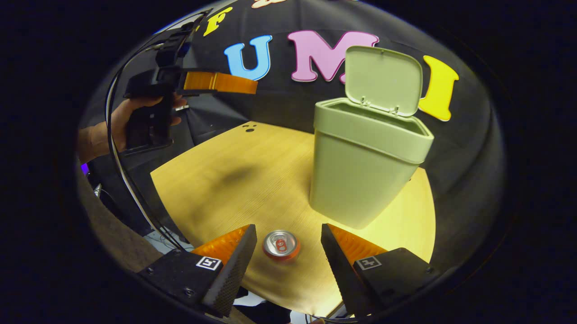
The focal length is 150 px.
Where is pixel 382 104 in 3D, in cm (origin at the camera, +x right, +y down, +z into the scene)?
(23.6, -17.7, 27.3)

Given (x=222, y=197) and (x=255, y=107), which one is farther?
(x=255, y=107)

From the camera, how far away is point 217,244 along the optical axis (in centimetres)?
9.4

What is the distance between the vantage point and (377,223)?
292 millimetres

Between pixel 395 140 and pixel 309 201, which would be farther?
pixel 309 201

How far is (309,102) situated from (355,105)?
12.03 inches

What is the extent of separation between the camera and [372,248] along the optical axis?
80 mm

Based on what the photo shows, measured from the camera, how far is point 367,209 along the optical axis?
23.5 cm

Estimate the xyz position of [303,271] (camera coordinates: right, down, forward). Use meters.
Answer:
(0.029, 0.234, 0.211)

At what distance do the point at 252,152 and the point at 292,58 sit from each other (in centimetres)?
48.1

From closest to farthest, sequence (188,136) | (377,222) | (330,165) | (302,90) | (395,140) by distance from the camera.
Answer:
1. (395,140)
2. (330,165)
3. (377,222)
4. (302,90)
5. (188,136)

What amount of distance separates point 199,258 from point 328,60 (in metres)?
0.62

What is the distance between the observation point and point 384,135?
0.15m

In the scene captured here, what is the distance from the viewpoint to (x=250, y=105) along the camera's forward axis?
2.417 feet

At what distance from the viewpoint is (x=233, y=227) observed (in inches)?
11.53

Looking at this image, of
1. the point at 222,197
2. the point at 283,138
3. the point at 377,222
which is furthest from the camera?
the point at 283,138

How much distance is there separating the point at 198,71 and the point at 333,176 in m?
0.28

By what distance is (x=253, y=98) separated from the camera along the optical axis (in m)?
0.69

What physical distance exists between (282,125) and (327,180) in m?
0.59

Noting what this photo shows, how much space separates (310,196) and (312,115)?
17.91 inches

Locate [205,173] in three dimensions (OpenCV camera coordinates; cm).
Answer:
(-29.8, 2.7, 45.9)

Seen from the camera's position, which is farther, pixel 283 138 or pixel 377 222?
pixel 283 138

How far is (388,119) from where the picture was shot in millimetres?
282
